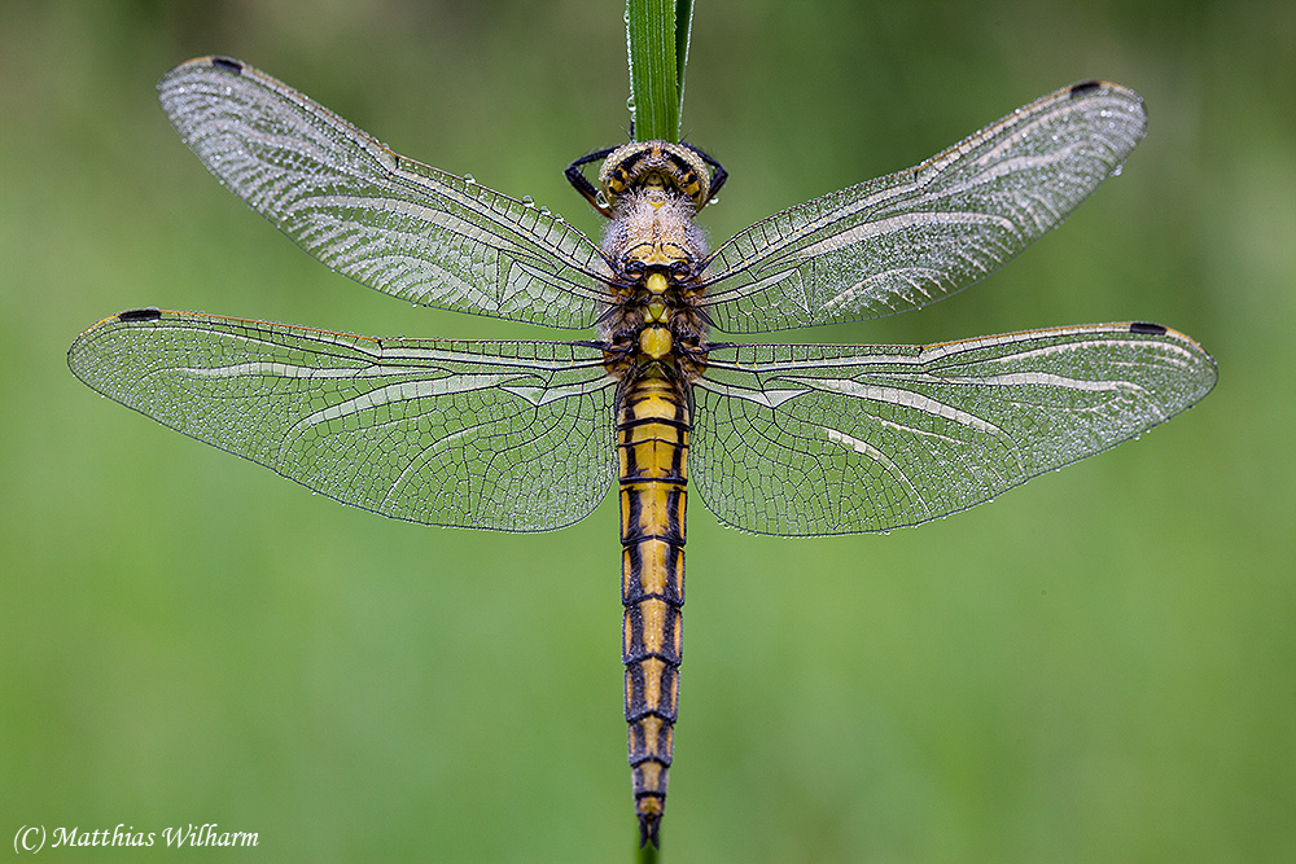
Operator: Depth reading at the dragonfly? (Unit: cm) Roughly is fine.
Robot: Maybe 8 cm.
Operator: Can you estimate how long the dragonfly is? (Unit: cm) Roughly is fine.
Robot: Somewhere around 7 cm.
